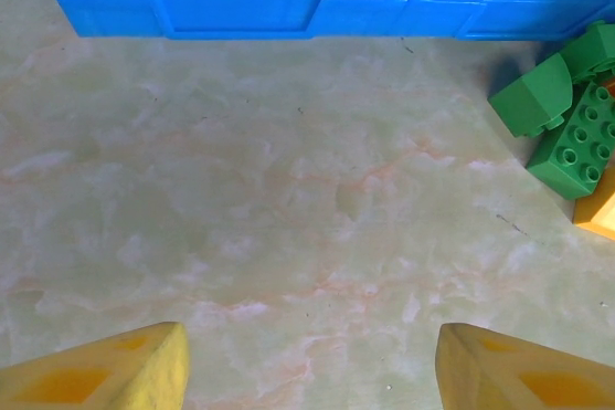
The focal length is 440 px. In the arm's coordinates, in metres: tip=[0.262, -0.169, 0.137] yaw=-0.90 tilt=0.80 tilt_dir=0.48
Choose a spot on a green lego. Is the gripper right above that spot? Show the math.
Green lego: pixel (570, 157)
Spot straight below the gripper: (262, 308)
Gap right in the picture ≈ 0.165 m
Gap up in the picture ≈ 0.084 m
Picture right, in the arm's axes = (cos(yaw), sin(yaw)) = (cos(-0.90), sin(-0.90)) = (0.622, -0.783)
Picture up, in the arm's axes = (-sin(yaw), cos(yaw)) = (0.783, 0.622)
Move = gap right × picture right + gap up × picture up = 0.165 × (0.622, -0.783) + 0.084 × (0.783, 0.622) = (0.168, -0.077) m
New position = tip + move = (0.262, -0.169) + (0.168, -0.077) = (0.430, -0.246) m
Length of the move = √(0.168² + (-0.077)²) = 0.185 m
Lined up (within 0.02 m)? 0.185 ≥ 0.02, so no
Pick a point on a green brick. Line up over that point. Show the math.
Green brick: pixel (610, 49)
Spot straight below the gripper: (262, 308)
Gap right in the picture ≈ 0.172 m
Gap up in the picture ≈ 0.134 m
Picture right, in the arm's axes = (cos(yaw), sin(yaw)) = (cos(-0.90), sin(-0.90)) = (0.622, -0.783)
Picture up, in the arm's axes = (-sin(yaw), cos(yaw)) = (0.783, 0.622)
Move = gap right × picture right + gap up × picture up = 0.172 × (0.622, -0.783) + 0.134 × (0.783, 0.622) = (0.212, -0.051) m
New position = tip + move = (0.262, -0.169) + (0.212, -0.051) = (0.474, -0.220) m
Length of the move = √(0.212² + (-0.051)²) = 0.218 m
Lined up to begin with (within 0.02 m)? 0.218 ≥ 0.02, so no
